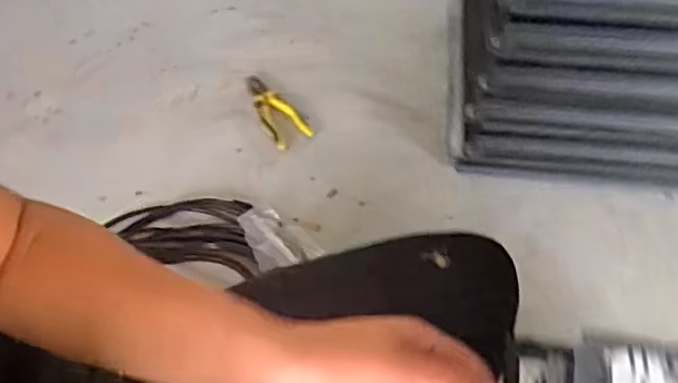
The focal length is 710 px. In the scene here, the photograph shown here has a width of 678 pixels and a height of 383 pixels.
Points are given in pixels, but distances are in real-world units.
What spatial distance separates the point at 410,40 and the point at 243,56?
32.5 cm

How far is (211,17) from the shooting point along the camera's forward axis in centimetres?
140.0

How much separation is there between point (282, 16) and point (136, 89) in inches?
12.85

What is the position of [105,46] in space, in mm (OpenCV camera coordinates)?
(-459, -284, 1389)

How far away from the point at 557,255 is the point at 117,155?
0.822 metres

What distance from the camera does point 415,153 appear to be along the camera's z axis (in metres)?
1.264

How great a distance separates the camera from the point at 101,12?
141.2cm

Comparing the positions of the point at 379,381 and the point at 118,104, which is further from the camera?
the point at 118,104

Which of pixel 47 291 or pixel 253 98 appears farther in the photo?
pixel 253 98

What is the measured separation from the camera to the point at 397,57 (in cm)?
131.1

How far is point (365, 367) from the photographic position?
0.348 meters

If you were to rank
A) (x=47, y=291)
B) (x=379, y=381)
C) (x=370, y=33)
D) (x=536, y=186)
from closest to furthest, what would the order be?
(x=379, y=381) < (x=47, y=291) < (x=536, y=186) < (x=370, y=33)

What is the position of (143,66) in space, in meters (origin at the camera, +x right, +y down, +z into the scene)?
(-0.374, -0.240, 1.357)

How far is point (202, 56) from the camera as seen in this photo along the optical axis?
1.382 meters

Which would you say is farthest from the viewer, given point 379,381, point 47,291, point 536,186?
point 536,186

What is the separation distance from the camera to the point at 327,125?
4.263 feet

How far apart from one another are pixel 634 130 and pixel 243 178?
637mm

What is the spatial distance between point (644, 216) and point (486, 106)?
15.24 inches

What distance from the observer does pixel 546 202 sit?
4.108ft

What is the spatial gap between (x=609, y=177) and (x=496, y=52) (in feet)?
1.139

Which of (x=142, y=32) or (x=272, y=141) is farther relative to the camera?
(x=142, y=32)

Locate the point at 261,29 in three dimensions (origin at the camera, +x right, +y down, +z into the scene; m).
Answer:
(-0.154, -0.323, 1.414)

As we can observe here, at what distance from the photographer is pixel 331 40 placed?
138.3cm
